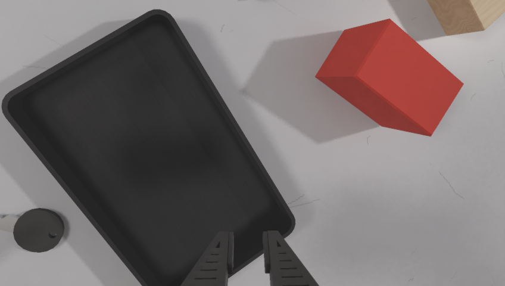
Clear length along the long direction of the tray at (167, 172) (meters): 0.142
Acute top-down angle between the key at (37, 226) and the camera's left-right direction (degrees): 4
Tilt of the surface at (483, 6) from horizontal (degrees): 0
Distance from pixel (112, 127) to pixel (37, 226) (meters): 0.067
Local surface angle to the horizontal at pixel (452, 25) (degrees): 90
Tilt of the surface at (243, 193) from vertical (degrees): 90
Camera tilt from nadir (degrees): 18
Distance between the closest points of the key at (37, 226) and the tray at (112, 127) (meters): 0.018
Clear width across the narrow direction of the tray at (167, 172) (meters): 0.088
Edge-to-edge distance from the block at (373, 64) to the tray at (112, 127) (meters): 0.060
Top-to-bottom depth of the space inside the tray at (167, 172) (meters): 0.021
